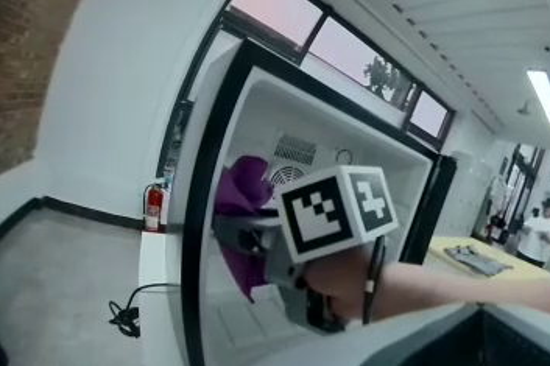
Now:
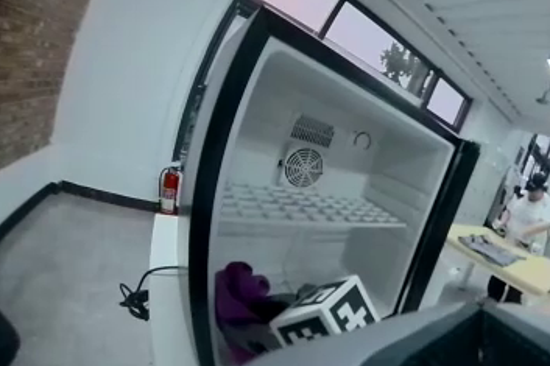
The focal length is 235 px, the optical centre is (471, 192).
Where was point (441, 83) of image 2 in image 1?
[424, 96]
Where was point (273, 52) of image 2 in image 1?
[256, 81]
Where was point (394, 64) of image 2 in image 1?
[377, 78]
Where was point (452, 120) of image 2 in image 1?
[436, 133]
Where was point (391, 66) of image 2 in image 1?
[375, 79]
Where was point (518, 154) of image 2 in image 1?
[502, 165]
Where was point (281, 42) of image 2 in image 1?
[263, 71]
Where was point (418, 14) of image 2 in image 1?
[399, 29]
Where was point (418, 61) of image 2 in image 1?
[400, 75]
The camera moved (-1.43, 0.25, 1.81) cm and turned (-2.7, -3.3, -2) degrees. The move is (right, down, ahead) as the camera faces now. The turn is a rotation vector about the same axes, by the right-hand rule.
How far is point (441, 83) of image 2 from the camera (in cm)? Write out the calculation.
Match in image 1: (424, 96)
Lens distortion: too large to triangulate
Depth by eye ≈ 298.8 cm
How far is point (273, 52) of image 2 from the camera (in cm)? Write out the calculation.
Match in image 1: (256, 81)
Lens distortion: too large to triangulate
Depth by eye ≈ 14.2 cm
